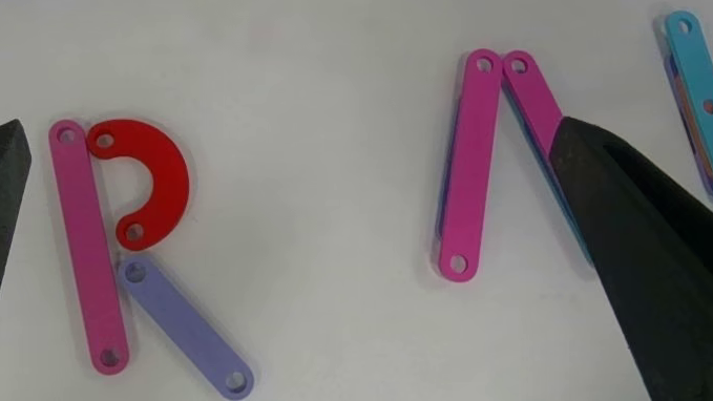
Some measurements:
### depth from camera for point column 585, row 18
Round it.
43 cm

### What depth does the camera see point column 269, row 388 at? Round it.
33 cm

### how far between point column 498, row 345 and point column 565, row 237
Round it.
7 cm

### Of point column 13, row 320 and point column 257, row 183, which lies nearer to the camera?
point column 13, row 320

